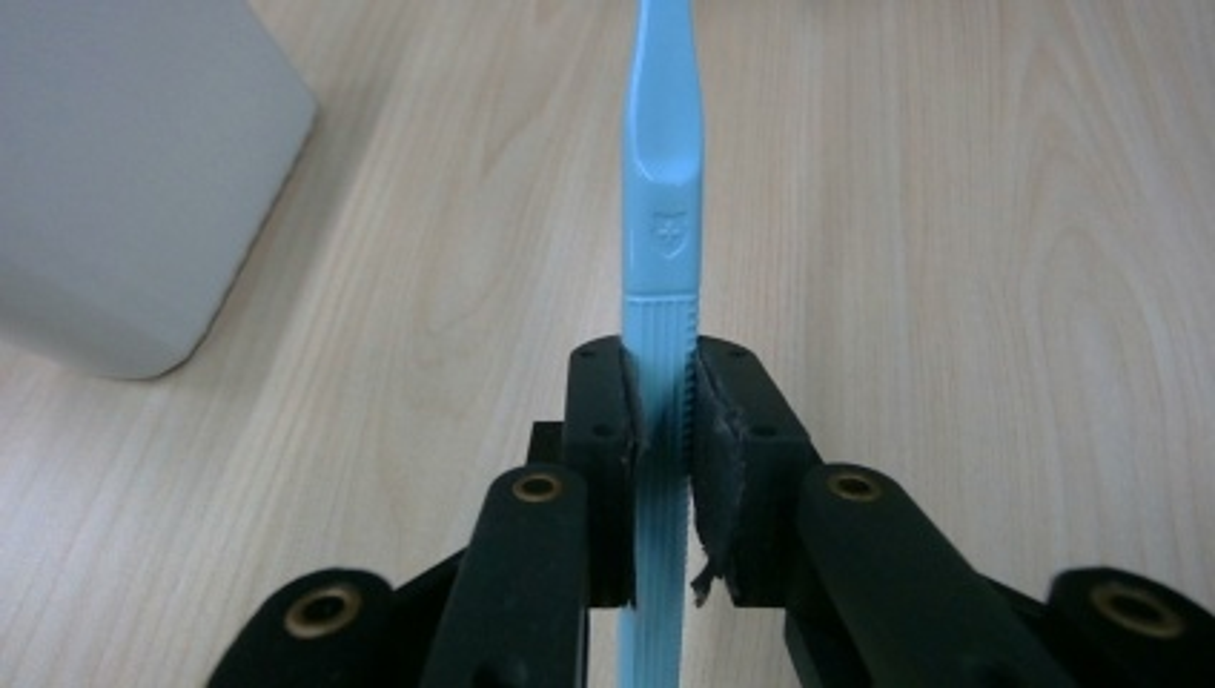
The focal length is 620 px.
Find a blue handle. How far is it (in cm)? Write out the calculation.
Pixel: (660, 173)
Edges: (623, 343), (695, 344)
Span in the image = sqrt((695 - 623)^2 + (344 - 343)^2) = 72 px
Physical span: about 1.0 cm
Depth = focal length * physical span / span in the image = 620 * 1.0 / 72 = 8.6 cm
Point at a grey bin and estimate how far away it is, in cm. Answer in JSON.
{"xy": [130, 173], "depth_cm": 19.5}
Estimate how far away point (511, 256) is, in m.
0.222
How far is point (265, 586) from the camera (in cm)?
18.6
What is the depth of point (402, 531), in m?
0.184
